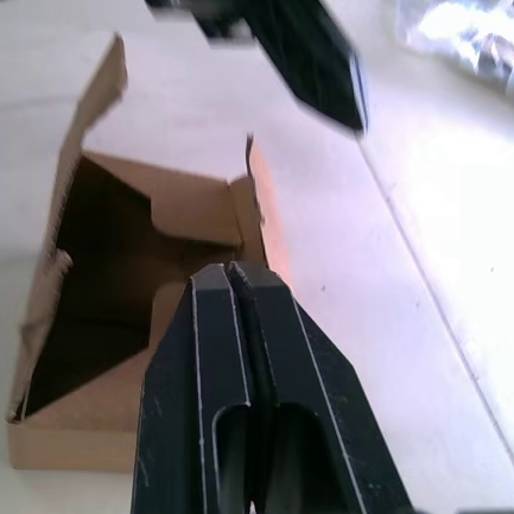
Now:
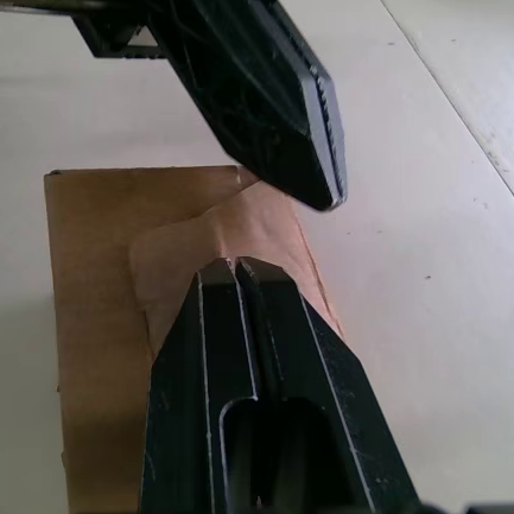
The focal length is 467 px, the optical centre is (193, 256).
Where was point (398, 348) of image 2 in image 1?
hidden
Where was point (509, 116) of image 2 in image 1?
[409, 172]
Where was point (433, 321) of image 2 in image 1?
[320, 319]
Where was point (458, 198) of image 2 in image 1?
[357, 230]
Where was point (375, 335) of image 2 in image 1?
hidden
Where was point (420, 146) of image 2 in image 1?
[333, 186]
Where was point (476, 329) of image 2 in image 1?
[353, 329]
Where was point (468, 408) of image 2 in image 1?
hidden
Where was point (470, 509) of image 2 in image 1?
on the gripper
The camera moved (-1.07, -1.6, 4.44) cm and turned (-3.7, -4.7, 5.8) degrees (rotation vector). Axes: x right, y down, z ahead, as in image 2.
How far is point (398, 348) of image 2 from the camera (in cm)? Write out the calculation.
Match in image 1: hidden, so can't triangulate
Depth by eye ~ 17.1 cm
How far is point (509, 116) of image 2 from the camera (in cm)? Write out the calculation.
Match in image 1: (409, 172)
Lens distortion: too large to triangulate
Depth by eye ~ 25.9 cm
